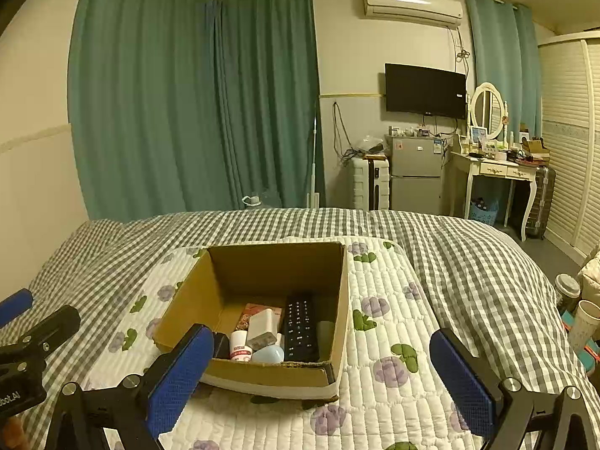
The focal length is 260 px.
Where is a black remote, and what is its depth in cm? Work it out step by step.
Location: (300, 325)
Edge pixels: (283, 329), (315, 326)
Size in pixels = √((315 - 283)² + (329 - 326)²) = 32 px
Actual size ≈ 4.2 cm
Distance = focal length · actual size / size in pixels = 260 · 4.2 / 32 = 34.1 cm
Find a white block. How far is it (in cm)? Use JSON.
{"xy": [262, 327], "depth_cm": 32.9}
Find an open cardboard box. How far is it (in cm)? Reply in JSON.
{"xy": [184, 302], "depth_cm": 31.9}
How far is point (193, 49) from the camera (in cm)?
138.5
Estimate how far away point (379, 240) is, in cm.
55.6
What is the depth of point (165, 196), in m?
1.370
